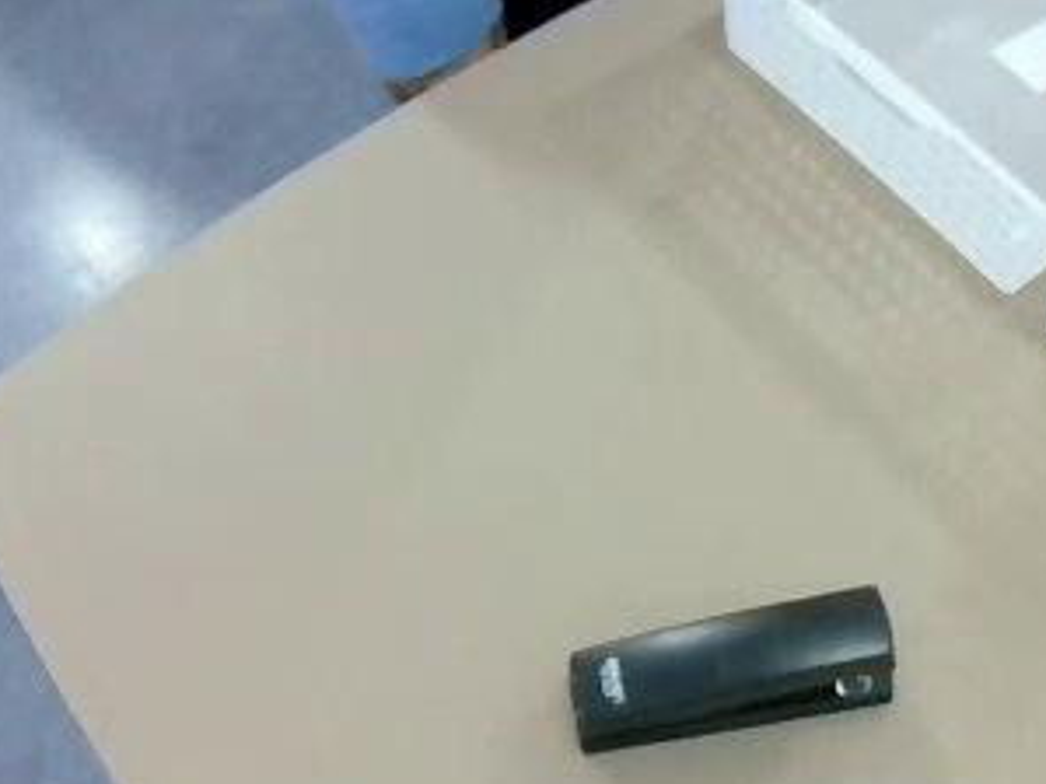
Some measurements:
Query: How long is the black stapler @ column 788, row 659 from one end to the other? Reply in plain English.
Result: Looks like 112 mm.
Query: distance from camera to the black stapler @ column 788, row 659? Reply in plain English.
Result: The depth is 433 mm.
